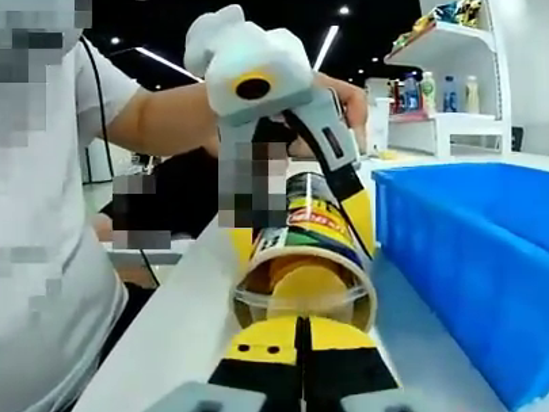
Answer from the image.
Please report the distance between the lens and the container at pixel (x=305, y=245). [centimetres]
12.4

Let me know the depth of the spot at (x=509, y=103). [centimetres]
81.3

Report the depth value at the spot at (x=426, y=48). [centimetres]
101.7

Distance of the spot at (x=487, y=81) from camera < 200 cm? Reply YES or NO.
YES

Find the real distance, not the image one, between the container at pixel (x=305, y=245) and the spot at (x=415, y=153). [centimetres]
106.1

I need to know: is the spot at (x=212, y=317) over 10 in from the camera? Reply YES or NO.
NO

